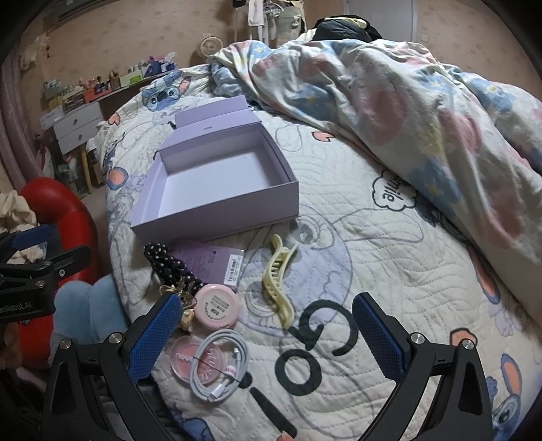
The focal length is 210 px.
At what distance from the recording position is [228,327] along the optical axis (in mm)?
198

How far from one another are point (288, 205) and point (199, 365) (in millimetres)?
212

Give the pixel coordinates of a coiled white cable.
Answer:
(220, 368)

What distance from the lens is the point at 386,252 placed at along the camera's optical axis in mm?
251

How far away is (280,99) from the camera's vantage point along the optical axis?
518 millimetres

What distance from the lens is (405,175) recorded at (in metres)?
0.32

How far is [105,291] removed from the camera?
0.26 metres

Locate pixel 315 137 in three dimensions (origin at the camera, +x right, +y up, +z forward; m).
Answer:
(0.110, 0.213, 0.431)

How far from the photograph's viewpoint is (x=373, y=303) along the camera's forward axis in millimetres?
91

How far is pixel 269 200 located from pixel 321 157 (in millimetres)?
194

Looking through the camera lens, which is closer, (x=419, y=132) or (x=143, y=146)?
(x=419, y=132)

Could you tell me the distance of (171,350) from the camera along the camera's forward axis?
17.7 cm

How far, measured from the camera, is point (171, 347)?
183 mm

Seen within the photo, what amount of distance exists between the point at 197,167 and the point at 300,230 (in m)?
0.26

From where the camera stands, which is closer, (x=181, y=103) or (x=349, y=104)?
(x=349, y=104)

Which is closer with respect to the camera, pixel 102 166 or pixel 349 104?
pixel 349 104

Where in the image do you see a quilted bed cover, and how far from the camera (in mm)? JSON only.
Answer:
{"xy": [356, 217], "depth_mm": 291}

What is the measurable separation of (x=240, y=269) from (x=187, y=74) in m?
0.93

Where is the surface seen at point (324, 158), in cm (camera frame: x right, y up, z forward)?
(10.9, 13.9, 37.2)
